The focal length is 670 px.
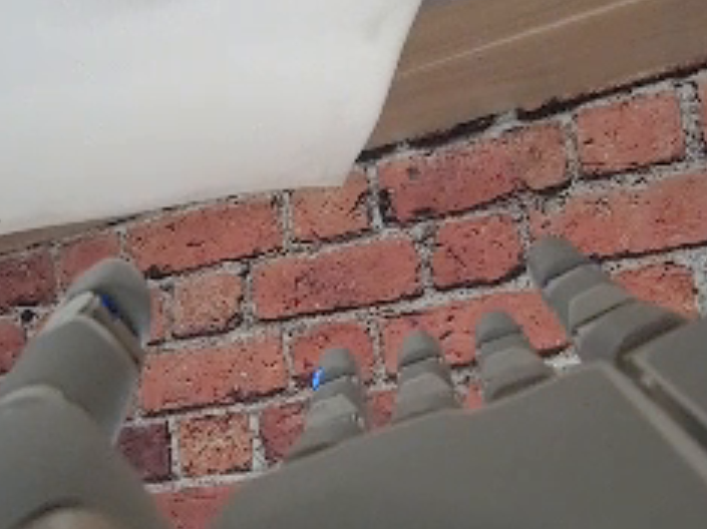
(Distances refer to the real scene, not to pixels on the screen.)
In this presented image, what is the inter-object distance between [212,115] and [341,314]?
28.3cm

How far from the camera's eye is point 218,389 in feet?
2.330

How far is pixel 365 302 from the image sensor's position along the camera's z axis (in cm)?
67.3

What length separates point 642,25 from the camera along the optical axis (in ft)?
1.610

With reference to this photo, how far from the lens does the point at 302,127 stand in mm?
494

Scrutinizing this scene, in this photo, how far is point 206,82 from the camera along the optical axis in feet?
1.299

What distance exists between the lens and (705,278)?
23.41 inches

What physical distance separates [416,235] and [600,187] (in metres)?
0.170

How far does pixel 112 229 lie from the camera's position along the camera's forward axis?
753 millimetres

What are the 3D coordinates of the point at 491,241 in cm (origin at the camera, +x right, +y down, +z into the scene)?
(12.8, -2.0, 64.1)

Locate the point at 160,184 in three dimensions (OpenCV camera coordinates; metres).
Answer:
(-0.170, -0.064, 0.576)

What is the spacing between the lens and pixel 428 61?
0.479 metres

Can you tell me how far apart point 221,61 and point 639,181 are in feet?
1.326

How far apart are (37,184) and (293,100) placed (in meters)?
0.225

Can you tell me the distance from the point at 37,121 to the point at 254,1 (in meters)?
0.170

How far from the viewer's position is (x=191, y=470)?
2.340 ft

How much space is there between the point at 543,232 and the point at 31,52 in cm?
45.6

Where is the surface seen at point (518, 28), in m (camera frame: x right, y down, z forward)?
(0.109, -0.145, 0.454)
